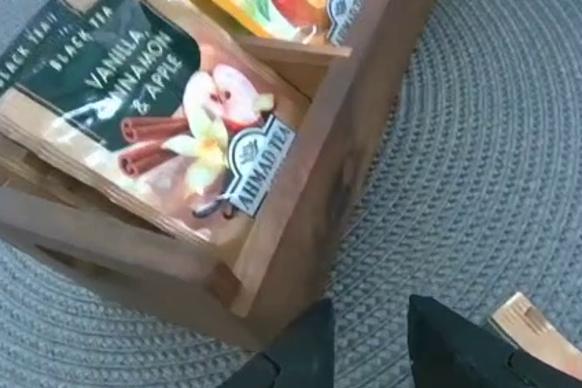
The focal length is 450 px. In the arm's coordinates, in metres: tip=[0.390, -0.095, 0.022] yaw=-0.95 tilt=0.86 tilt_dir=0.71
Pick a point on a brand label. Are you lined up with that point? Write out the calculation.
Brand label: pixel (261, 144)
Spot straight below the gripper: (369, 345)
Gap right in the image ≈ -0.028 m
Gap up in the image ≈ 0.047 m
Image right, in the arm's axes = (cos(yaw), sin(yaw)) = (cos(-0.95), sin(-0.95)) = (0.582, -0.813)
Image up, in the arm's axes = (-sin(yaw), cos(yaw)) = (0.813, 0.582)
Move = gap right × image right + gap up × image up = -0.028 × (0.582, -0.813) + 0.047 × (0.813, 0.582) = (0.022, 0.050) m
New position = tip + move = (0.390, -0.095) + (0.022, 0.050) = (0.412, -0.045) m
Length of the move = √(0.022² + 0.050²) = 0.055 m
Lined up (within 0.02 m)? 0.055 ≥ 0.02, so no
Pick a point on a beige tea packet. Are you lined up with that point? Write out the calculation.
Beige tea packet: pixel (148, 108)
Spot straight below the gripper: (369, 345)
Gap right in the image ≈ -0.056 m
Gap up in the image ≈ 0.050 m
Image right, in the arm's axes = (cos(yaw), sin(yaw)) = (cos(-0.95), sin(-0.95)) = (0.582, -0.813)
Image up, in the arm's axes = (-sin(yaw), cos(yaw)) = (0.813, 0.582)
Move = gap right × image right + gap up × image up = -0.056 × (0.582, -0.813) + 0.050 × (0.813, 0.582) = (0.008, 0.075) m
New position = tip + move = (0.390, -0.095) + (0.008, 0.075) = (0.398, -0.020) m
Length of the move = √(0.008² + 0.075²) = 0.075 m
Lined up (within 0.02 m)? 0.075 ≥ 0.02, so no
